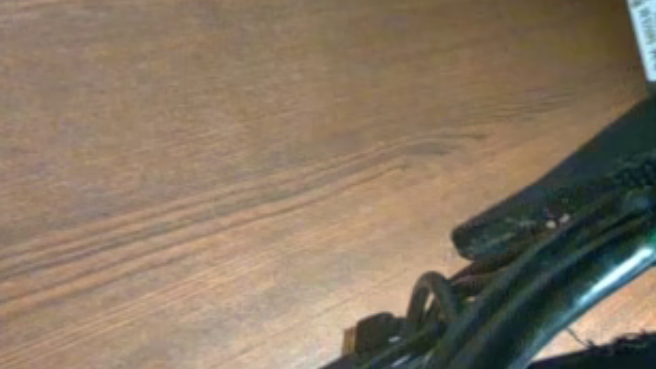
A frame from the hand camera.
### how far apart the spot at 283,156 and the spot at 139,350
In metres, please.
Just about 0.161 metres.

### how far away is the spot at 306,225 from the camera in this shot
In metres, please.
I'd say 0.492 metres.

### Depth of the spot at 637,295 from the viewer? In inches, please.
Roughly 24.7 inches.

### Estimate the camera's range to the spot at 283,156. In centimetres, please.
Around 50.2 centimetres.

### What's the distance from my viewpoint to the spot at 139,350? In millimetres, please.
Close to 414 millimetres.

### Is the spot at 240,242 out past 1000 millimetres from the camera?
no

